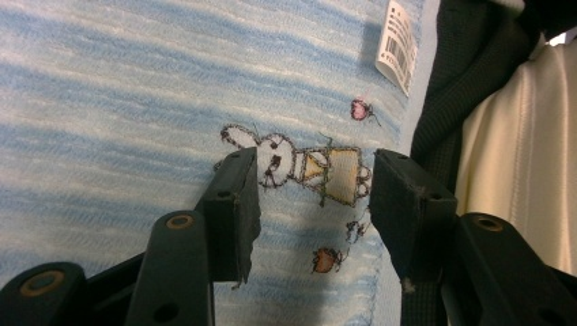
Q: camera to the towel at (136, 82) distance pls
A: Roughly 9.8 cm.
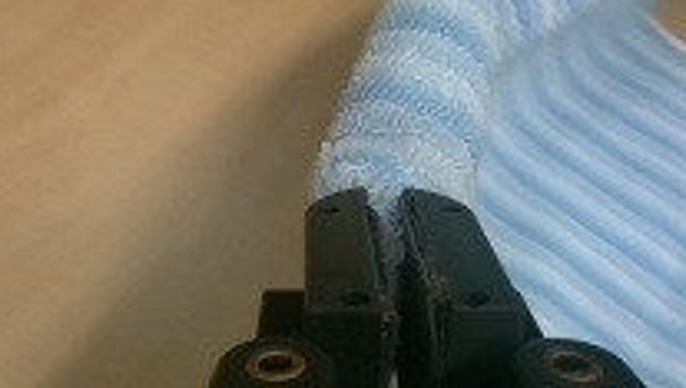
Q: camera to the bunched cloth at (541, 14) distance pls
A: Roughly 22.9 cm.
